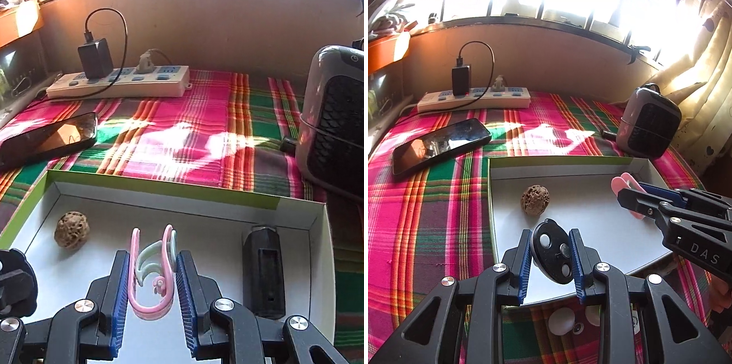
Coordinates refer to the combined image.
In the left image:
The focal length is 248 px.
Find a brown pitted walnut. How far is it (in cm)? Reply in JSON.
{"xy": [72, 235], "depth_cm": 18.2}
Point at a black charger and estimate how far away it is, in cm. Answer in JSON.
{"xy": [94, 57], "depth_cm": 35.3}
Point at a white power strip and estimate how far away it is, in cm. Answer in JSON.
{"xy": [120, 85], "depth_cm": 35.7}
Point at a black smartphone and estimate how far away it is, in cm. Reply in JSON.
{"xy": [46, 147], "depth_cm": 29.1}
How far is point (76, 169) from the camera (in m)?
0.268
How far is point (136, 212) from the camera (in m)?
0.214
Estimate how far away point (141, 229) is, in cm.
20.1
